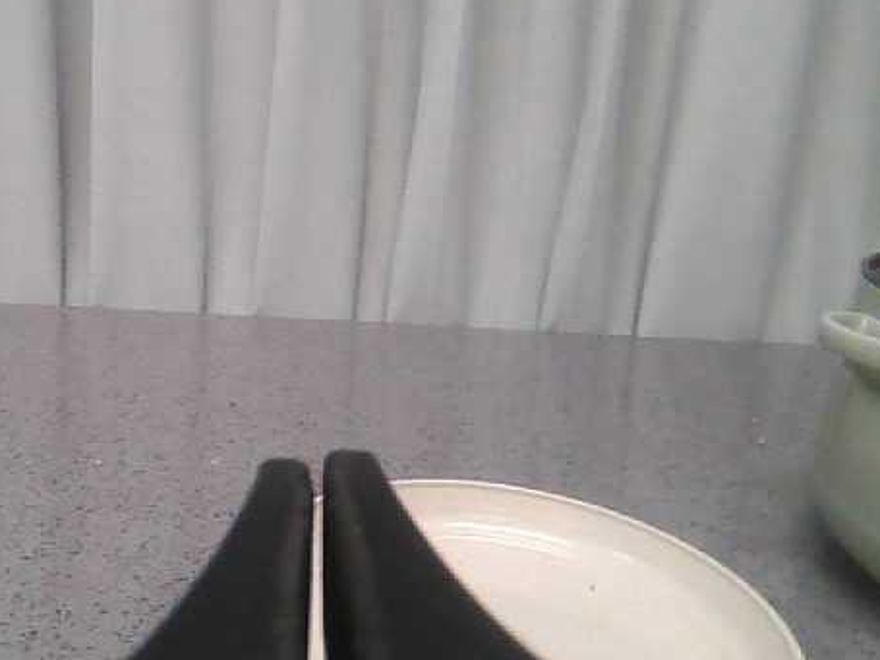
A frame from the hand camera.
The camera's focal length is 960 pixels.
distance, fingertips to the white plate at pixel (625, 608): 300 mm.
